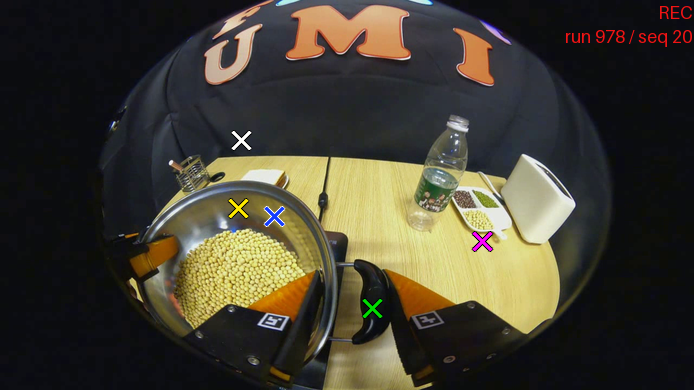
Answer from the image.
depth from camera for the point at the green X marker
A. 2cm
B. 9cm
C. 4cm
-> B.
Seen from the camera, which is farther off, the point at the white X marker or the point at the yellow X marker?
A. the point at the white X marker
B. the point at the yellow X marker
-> A.
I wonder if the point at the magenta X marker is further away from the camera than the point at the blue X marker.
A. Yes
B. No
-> A.
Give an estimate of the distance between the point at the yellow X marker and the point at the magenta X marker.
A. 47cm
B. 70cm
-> A.
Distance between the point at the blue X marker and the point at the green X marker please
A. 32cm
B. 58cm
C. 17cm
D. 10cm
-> C.
